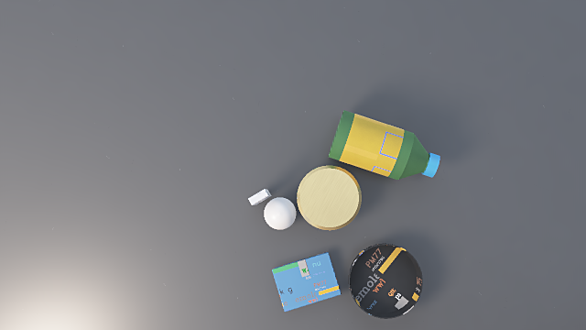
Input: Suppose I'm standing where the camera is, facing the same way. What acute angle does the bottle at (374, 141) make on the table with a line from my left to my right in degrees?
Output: 19
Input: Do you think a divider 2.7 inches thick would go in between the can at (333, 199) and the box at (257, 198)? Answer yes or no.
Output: No.
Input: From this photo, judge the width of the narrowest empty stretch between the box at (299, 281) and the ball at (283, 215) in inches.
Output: 1.9
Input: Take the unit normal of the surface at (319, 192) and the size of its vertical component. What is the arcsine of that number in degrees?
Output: 90
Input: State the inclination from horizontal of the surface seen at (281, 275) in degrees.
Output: 0
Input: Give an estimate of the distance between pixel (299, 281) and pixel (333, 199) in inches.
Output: 4.7
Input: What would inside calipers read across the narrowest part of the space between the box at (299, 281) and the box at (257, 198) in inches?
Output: 3.5
